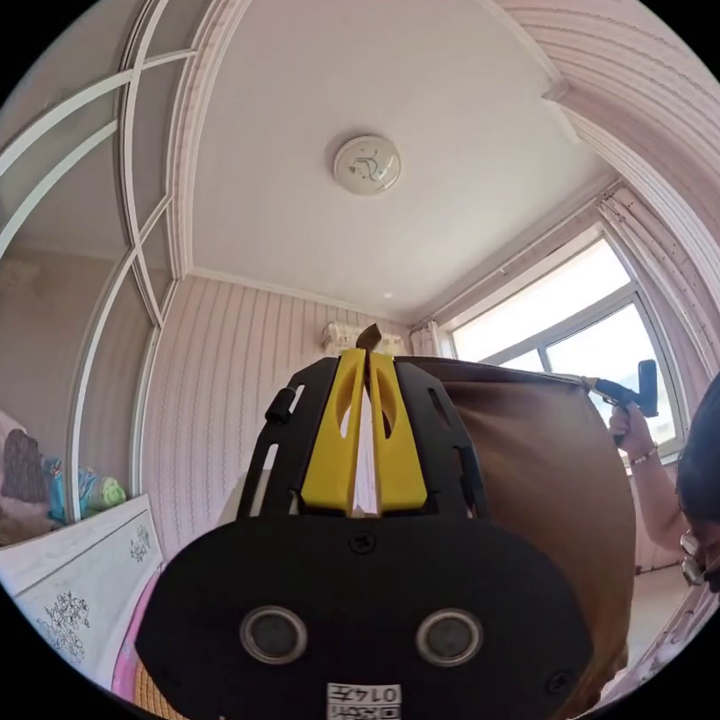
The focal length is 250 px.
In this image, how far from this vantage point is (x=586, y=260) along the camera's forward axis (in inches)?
66.90

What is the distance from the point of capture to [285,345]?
8.355 feet

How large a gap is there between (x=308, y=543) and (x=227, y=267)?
2.892 m

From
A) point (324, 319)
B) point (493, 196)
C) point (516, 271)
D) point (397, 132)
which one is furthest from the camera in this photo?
point (324, 319)

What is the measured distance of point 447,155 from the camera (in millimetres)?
1380

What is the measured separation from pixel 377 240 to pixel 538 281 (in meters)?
1.811

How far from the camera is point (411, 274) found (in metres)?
2.604

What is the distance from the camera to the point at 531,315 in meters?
2.291

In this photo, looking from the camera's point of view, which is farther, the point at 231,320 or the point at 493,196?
the point at 231,320

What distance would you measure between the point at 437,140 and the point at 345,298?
2.032 m

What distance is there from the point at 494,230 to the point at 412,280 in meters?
1.061

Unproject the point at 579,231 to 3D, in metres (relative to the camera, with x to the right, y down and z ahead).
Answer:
(2.038, -1.177, 1.523)

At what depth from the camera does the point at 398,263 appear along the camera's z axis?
8.062 ft

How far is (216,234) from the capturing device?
6.372ft

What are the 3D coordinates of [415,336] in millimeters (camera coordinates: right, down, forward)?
(776, -331, 3397)

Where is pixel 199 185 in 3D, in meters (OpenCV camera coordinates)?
(-1.349, -1.401, 1.463)

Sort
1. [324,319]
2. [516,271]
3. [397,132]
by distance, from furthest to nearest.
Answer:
[324,319]
[516,271]
[397,132]

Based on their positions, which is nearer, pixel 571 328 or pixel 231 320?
pixel 571 328

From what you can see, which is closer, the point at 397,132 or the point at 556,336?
the point at 397,132

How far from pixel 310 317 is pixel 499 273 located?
7.299ft

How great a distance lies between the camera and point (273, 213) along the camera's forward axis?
1.838 metres

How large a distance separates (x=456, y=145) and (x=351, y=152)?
0.783 metres

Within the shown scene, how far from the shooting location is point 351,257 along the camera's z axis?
2.364m
